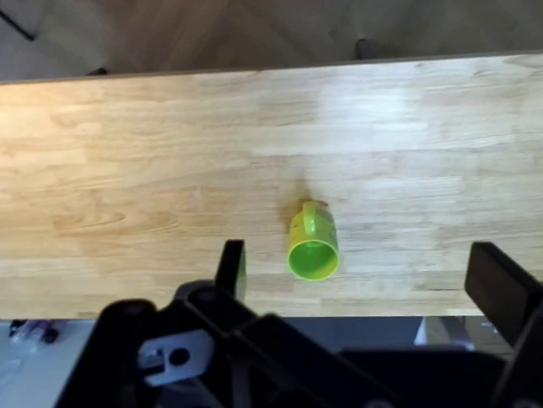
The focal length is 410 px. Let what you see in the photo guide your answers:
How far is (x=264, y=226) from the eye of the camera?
0.757 metres

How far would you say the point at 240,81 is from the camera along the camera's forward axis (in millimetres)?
622

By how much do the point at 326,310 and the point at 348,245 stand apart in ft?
0.565

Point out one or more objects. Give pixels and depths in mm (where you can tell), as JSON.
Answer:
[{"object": "bench", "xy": [132, 141], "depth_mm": 686}, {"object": "yellow mug", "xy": [313, 242]}]

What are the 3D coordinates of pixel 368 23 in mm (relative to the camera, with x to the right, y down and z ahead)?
(285, -529, 1216)

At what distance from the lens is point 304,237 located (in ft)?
2.154

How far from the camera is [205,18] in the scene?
1.255 meters

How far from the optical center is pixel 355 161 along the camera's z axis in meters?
0.676

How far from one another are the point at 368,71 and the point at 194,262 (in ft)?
1.548

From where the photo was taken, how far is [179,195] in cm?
73.5

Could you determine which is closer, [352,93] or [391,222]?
[352,93]

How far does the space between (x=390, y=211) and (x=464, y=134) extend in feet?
0.567

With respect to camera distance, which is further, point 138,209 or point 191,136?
point 138,209

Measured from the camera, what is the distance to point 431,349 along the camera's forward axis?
9.5 centimetres

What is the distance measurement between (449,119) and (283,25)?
30.37 inches

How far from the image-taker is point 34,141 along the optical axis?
69.9cm

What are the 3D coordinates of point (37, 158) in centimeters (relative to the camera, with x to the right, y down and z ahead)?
(-39.7, -7.6, 71.6)

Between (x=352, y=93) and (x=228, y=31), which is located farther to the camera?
(x=228, y=31)
